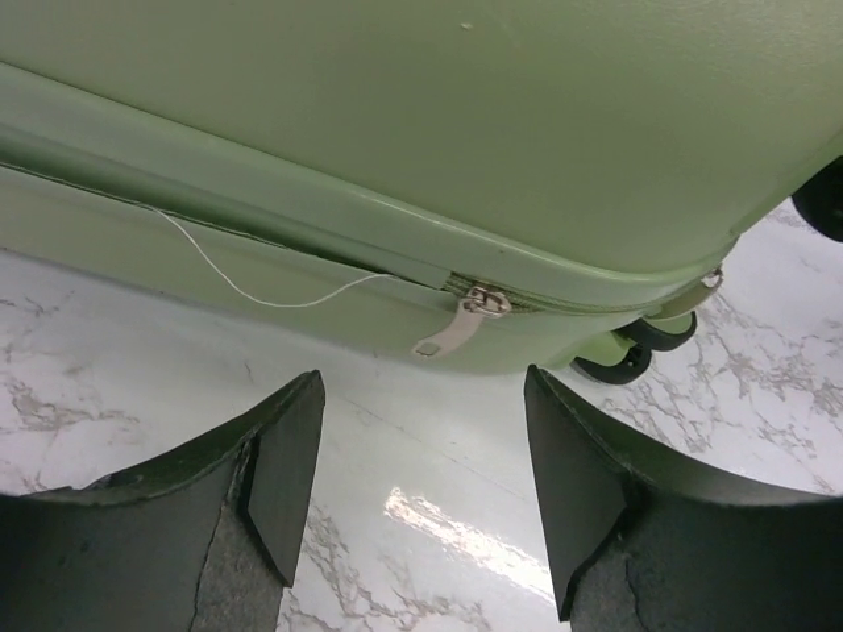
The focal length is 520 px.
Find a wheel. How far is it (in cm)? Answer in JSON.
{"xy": [634, 365], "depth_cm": 29.3}
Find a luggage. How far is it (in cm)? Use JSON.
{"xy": [551, 167], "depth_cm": 13.7}
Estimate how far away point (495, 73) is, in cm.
11.9
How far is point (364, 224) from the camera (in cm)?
15.7
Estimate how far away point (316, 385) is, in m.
0.142
